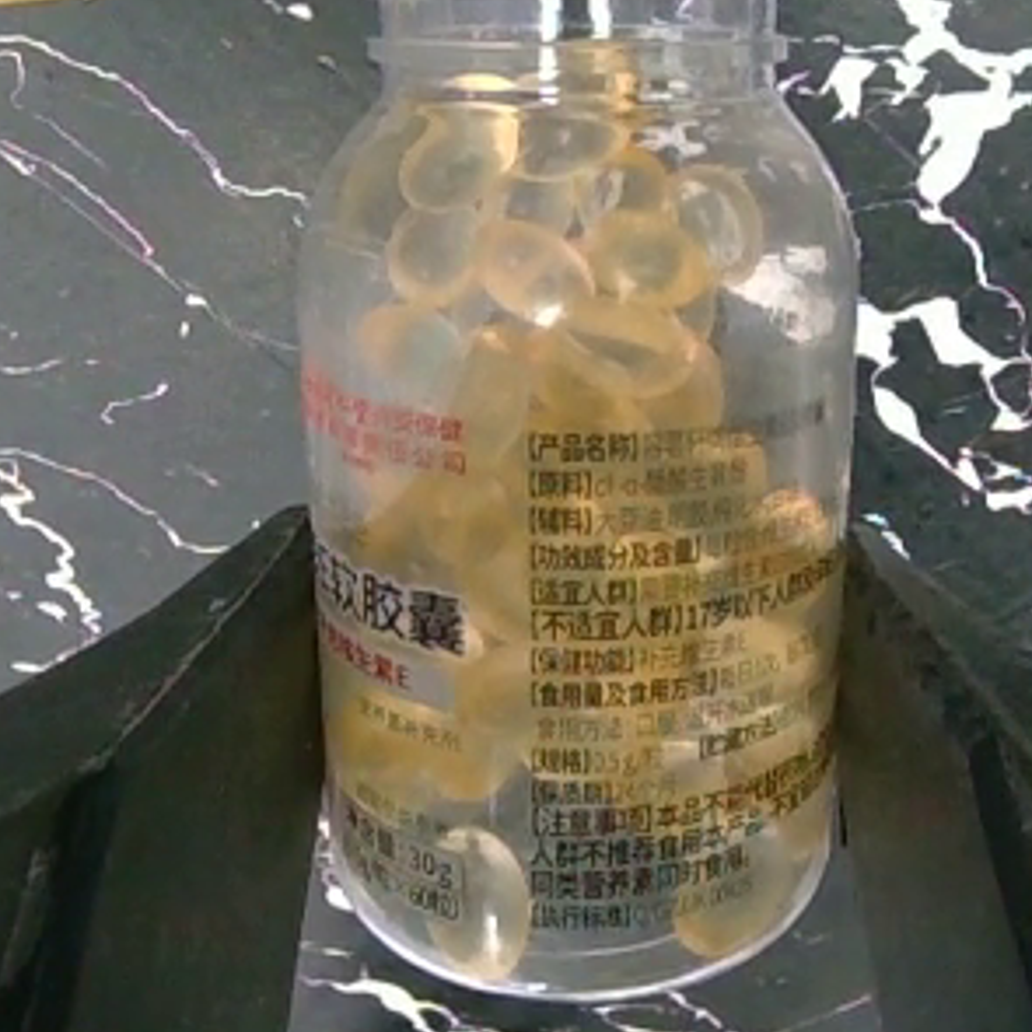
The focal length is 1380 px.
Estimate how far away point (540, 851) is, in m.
0.115
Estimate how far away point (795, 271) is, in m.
0.111
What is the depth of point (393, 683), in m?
0.116
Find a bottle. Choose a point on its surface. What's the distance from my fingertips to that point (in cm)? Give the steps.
Where the fingertips would meet: pixel (580, 533), depth ~ 14.9 cm
Bottle: pixel (578, 243), depth ~ 10.5 cm
Ahead = object depth - fingertip depth = 10.5 - 14.9 = -4.4 cm
Right of the fingertips ~ 0.0 cm
Down from the fingertips ~ -2.8 cm
Total distance = sqrt(ahead**2 + right**2 + down**2) = sqrt((-4.4)**2 + 0.0**2 + (-2.8)**2) = 5.2 cm
